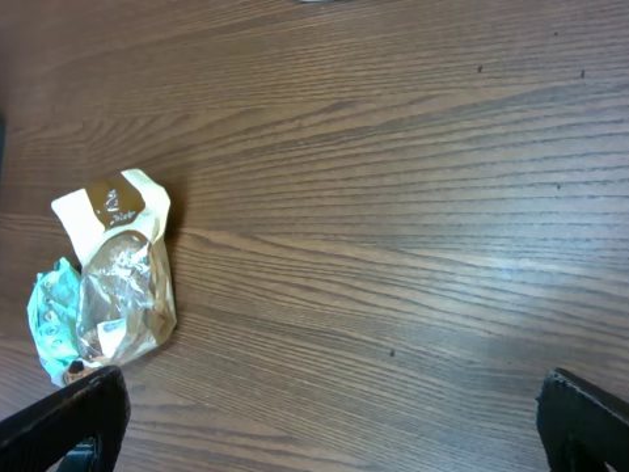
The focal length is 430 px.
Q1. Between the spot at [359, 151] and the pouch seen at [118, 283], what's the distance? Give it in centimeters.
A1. approx. 24.8 centimeters

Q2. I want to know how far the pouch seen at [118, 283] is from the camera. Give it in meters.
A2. approx. 0.393 meters

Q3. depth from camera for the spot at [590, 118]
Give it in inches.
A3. approx. 10.6 inches

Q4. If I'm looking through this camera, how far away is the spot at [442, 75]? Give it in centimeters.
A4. approx. 32.0 centimeters

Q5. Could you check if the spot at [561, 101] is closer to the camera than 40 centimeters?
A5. yes

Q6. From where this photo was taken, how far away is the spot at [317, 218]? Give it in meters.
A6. approx. 0.361 meters

